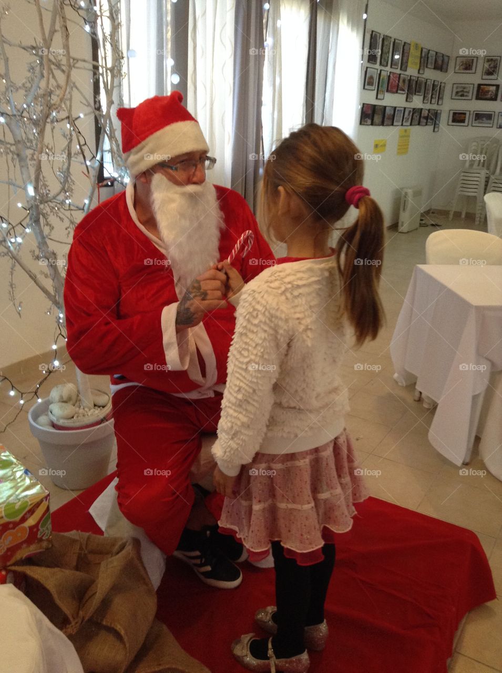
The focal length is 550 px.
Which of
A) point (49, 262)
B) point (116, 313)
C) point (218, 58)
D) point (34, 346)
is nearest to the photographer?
point (116, 313)

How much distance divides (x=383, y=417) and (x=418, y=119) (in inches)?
241

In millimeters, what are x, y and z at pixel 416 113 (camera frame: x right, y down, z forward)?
(2239, -3020, 7484)

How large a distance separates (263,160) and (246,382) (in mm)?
3492

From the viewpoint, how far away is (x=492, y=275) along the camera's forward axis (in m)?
2.49

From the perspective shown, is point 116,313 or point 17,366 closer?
point 116,313

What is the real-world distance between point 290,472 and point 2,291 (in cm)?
222

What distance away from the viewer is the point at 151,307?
1576 millimetres

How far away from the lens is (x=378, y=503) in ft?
6.57

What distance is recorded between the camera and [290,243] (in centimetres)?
115

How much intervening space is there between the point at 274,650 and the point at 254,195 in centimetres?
353

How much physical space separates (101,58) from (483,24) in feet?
21.9

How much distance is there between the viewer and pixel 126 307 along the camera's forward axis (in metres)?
1.58

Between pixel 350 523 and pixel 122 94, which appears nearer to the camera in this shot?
pixel 350 523

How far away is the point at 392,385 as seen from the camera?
10.1ft

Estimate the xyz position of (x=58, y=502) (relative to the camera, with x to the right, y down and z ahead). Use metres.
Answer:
(-0.72, 0.62, 2.07)

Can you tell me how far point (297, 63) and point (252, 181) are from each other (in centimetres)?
128

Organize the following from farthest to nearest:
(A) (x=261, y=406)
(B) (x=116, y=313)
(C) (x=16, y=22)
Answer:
1. (C) (x=16, y=22)
2. (B) (x=116, y=313)
3. (A) (x=261, y=406)

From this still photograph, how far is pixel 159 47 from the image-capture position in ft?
10.7

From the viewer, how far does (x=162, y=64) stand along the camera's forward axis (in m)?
3.29

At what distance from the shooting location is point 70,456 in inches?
81.7

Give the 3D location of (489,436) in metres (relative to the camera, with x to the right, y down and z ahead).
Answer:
(0.99, 0.42, 2.30)

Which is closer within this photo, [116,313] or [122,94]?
[116,313]
